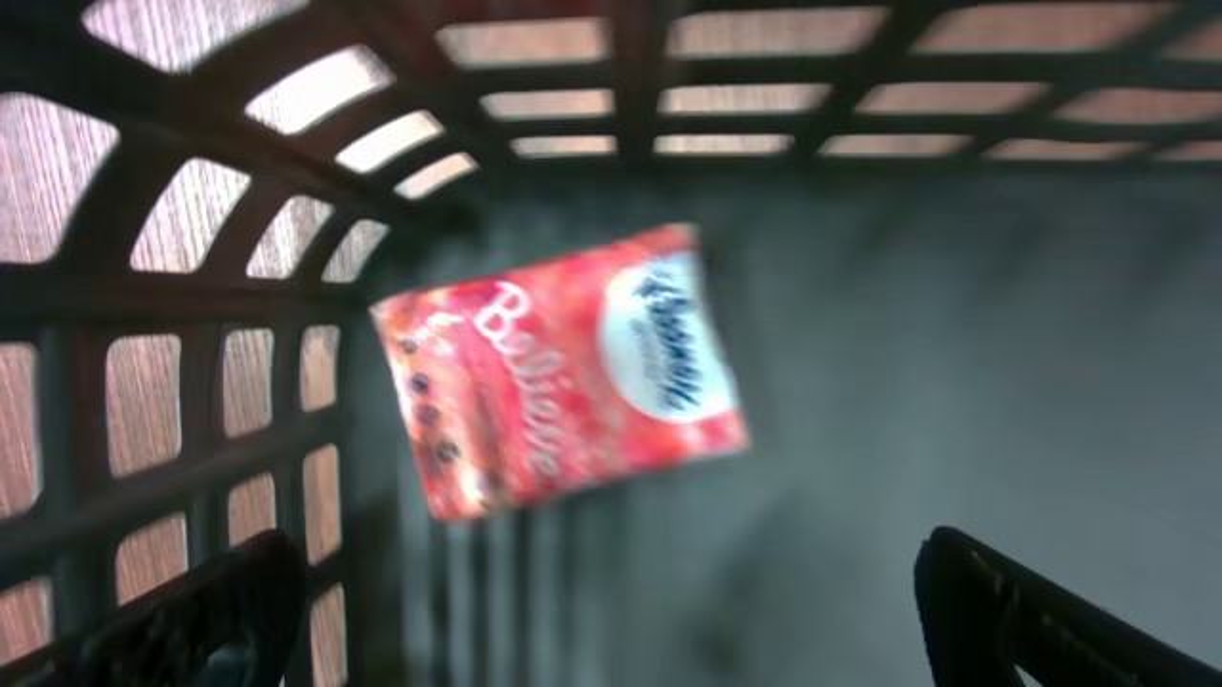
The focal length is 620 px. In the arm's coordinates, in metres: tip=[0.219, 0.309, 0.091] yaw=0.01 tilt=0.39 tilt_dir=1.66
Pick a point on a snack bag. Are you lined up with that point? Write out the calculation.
Snack bag: pixel (562, 371)
Going straight down, the gripper lands at: (616, 463)
Gap right in the picture ≈ -0.014 m
Gap up in the picture ≈ 0.023 m
Picture right, in the arm's axes = (cos(yaw), sin(yaw)) = (cos(0.01), sin(0.01)) = (1.000, 0.010)
Picture up, in the arm's axes = (-sin(yaw), cos(yaw)) = (-0.010, 1.000)
Move = gap right × picture right + gap up × picture up = -0.014 × (1.000, 0.010) + 0.023 × (-0.010, 1.000) = (-0.014, 0.023) m
Target = tip + move = (0.219, 0.309) + (-0.014, 0.023) = (0.205, 0.332) m
Distance to move = √((-0.014)² + 0.023²) = 0.027 m
Lined up (within 0.02 m)? 0.027 ≥ 0.02, so no
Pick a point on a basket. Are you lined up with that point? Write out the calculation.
Basket: pixel (965, 275)
Going straight down, the gripper lands at: (616, 463)
Gap right in the picture ≈ 0.089 m
Gap up in the picture ≈ 0.049 m
Picture right, in the arm's axes = (cos(yaw), sin(yaw)) = (cos(0.01), sin(0.01)) = (1.000, 0.010)
Picture up, in the arm's axes = (-sin(yaw), cos(yaw)) = (-0.010, 1.000)
Move = gap right × picture right + gap up × picture up = 0.089 × (1.000, 0.010) + 0.049 × (-0.010, 1.000) = (0.089, 0.050) m
Target = tip + move = (0.219, 0.309) + (0.089, 0.050) = (0.308, 0.359) m
Distance to move = √(0.089² + 0.050²) = 0.102 m
Lined up (within 0.02 m)? 0.102 ≥ 0.02, so no
